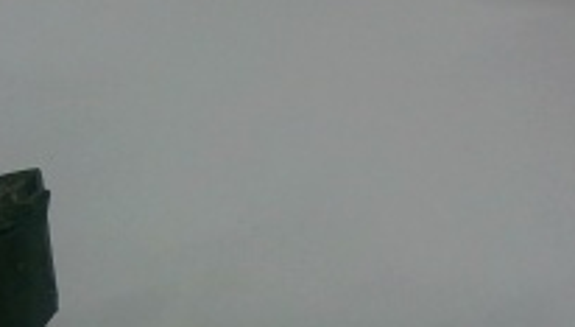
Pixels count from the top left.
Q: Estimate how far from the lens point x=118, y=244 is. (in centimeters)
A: 17.1 cm
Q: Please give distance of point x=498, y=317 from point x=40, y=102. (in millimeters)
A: 164 mm
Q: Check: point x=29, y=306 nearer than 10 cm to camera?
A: Yes
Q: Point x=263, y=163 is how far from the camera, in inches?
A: 7.8 in
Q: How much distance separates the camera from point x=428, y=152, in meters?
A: 0.207 m
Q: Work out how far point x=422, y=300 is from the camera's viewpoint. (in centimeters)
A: 16.4 cm
